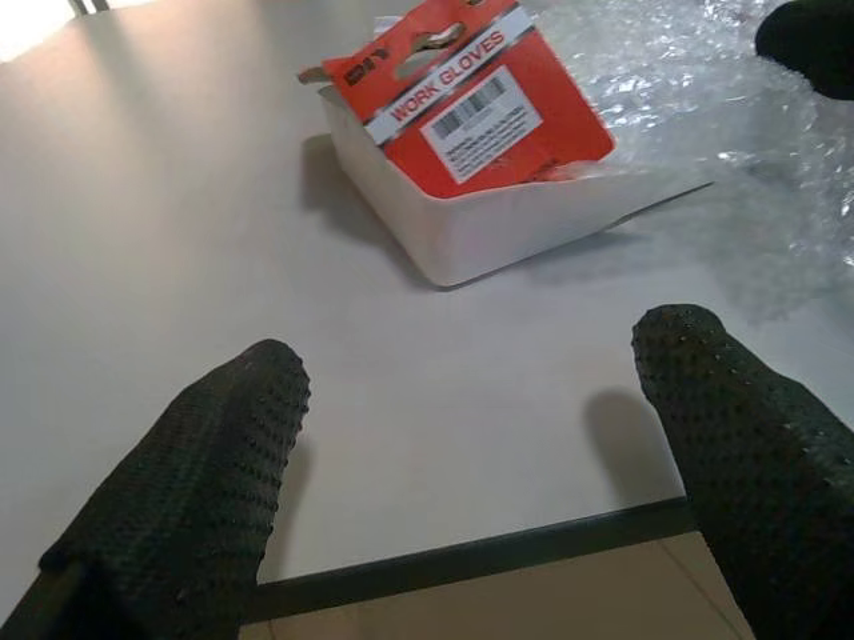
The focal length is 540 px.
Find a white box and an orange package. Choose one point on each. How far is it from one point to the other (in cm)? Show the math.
White box: pixel (467, 236), depth ≈ 14.1 cm
Orange package: pixel (494, 114), depth ≈ 14.3 cm
Difference across the image ≈ 3.4 cm
Depth difference = 14.3 − 14.1 = 0.2 cm
Straight-line distance = √(difference across the image² + depth difference²) = √(3.4² + 0.2²) = 3.4 cm
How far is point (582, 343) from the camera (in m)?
0.129
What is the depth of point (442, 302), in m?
0.146
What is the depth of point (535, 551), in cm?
10.1
